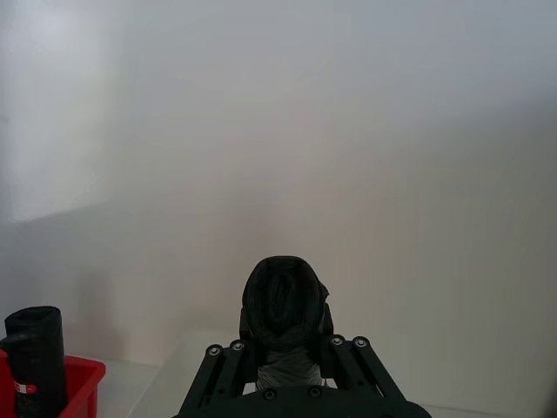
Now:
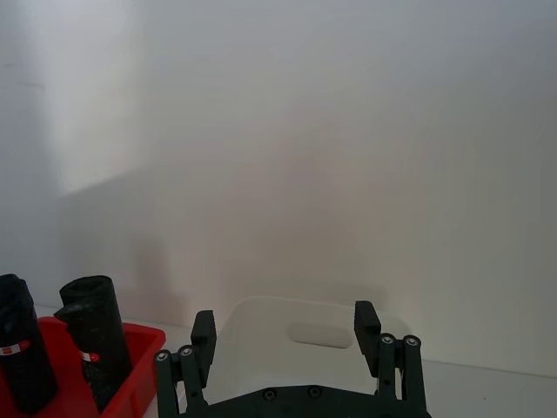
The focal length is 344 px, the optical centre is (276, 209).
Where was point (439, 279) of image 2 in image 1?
[362, 321]
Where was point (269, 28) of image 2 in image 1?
[229, 98]
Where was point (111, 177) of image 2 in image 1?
[67, 210]
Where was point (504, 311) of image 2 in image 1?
[414, 350]
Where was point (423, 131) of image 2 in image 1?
[351, 194]
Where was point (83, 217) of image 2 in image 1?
[31, 247]
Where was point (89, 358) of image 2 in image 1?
[25, 390]
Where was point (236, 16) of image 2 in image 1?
[201, 84]
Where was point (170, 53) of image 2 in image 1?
[139, 107]
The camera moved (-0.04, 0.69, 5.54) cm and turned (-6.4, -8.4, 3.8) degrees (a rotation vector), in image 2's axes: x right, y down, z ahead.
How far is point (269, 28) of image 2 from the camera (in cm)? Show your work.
In image 1: (229, 98)
Lens distortion: small
With the camera's turn undone = (229, 98) rotated by (6.4, 8.4, -3.8) degrees = (270, 57)
Shift in y = 57 - 28 = 29 px
Pixels from centre = 57 - 209 = -152 px
Depth = (focal length * move down - pixels from centre * move ahead) / shift = (344 * 0.69 - (-152) * 5.54) / 29 = (237.36 - (-842.08)) / 29 = 1079.44 / 29 = 37.2 cm
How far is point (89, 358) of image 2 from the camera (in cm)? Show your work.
In image 1: (25, 390)
Lens distortion: small
With the camera's turn undone = (25, 390) rotated by (6.4, 8.4, -3.8) degrees = (114, 343)
Shift in x = 114 - 89 = 25 px
Pixels from centre = 114 - 276 = -162 px
Depth = (focal length * move right - pixels from centre * move ahead) / shift = (344 * (-0.04) - (-162) * 5.54) / 25 = (-13.76 - (-897.48)) / 25 = 883.72 / 25 = 35.3 cm
